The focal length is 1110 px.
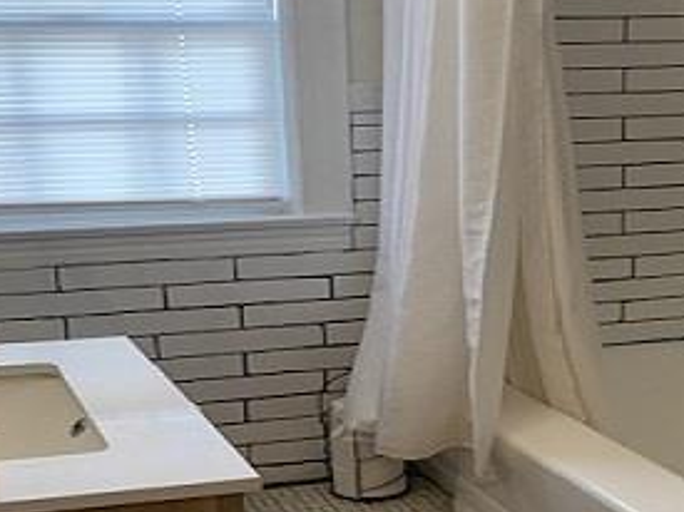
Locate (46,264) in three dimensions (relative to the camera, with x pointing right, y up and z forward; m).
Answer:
(-0.75, -0.02, 2.89)

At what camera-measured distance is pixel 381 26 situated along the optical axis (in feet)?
9.62

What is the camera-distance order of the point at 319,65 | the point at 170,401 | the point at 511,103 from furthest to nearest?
the point at 319,65
the point at 511,103
the point at 170,401

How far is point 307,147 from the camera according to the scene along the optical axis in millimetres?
2966

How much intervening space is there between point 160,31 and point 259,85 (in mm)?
288

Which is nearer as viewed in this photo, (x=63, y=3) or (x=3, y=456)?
(x=3, y=456)

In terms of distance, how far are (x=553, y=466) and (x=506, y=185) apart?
2.09 ft

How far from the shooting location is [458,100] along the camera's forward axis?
2.52 meters

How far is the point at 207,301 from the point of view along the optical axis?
3.01 metres

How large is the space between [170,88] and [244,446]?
102 centimetres

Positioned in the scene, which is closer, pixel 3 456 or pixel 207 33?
pixel 3 456

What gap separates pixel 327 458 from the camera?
3.21m

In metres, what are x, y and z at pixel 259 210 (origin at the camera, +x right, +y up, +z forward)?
(-0.22, 0.13, 3.02)

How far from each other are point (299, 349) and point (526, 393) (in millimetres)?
662

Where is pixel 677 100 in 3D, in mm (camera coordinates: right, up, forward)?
(985, 456, 3171)

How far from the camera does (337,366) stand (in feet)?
10.3

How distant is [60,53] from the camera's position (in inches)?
110

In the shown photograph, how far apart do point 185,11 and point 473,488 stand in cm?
143

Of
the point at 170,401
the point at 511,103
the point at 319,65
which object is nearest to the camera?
the point at 170,401

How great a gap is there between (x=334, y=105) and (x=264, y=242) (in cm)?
41

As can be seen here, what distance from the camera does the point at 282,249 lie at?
9.90ft

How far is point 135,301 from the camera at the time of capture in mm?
2964

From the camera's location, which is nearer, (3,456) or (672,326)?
(3,456)
